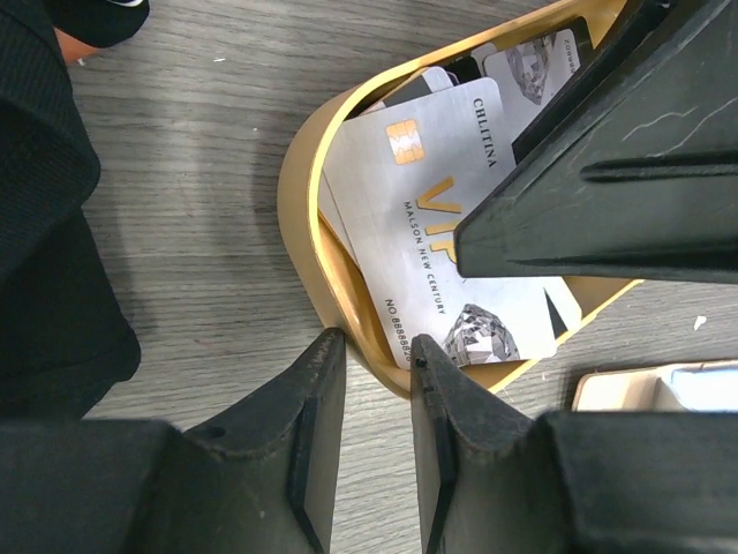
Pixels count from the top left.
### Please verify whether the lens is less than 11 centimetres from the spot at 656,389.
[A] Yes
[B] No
B

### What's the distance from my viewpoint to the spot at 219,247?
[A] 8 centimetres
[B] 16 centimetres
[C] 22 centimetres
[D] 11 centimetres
B

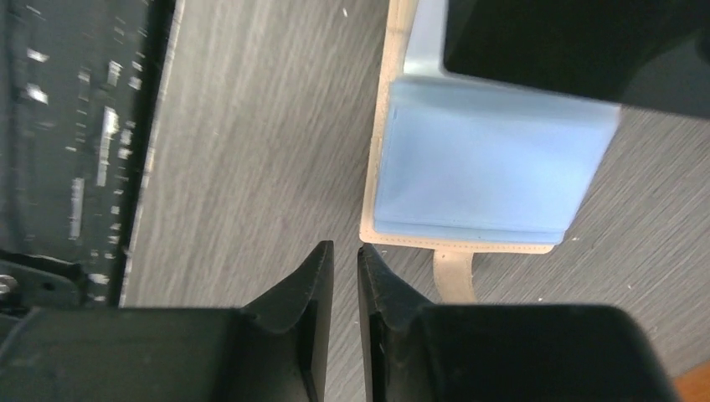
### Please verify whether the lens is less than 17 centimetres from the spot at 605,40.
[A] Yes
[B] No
A

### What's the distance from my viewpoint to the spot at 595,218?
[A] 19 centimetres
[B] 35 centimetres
A

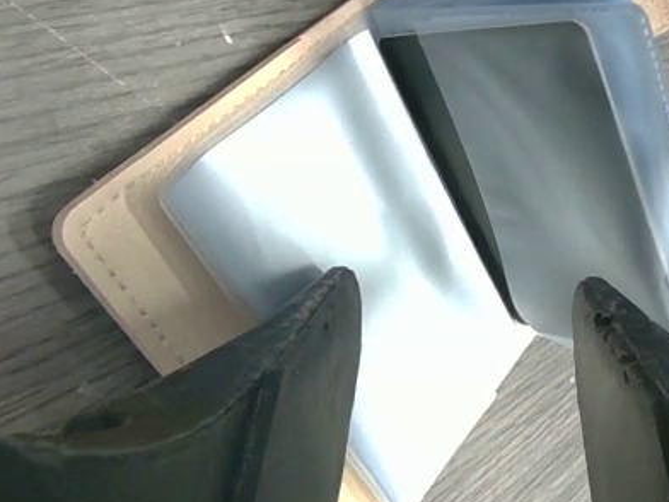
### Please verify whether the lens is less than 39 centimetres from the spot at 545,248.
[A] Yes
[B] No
A

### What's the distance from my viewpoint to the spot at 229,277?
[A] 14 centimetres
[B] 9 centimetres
A

